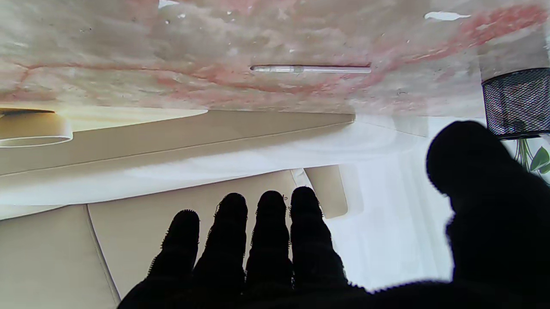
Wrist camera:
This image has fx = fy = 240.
Question: Which one is closer up, the point at 436,18 or the holder at 515,103?
Answer: point at 436,18

Question: Give an estimate of the distance between the point at 182,31 and the holder at 515,103. Measure in meters. Leave out the unit.
Answer: 0.482

Question: Give an estimate of the distance between the point at 172,58 and the point at 436,18. Measure in meters. Leave out the unit.
Answer: 0.271

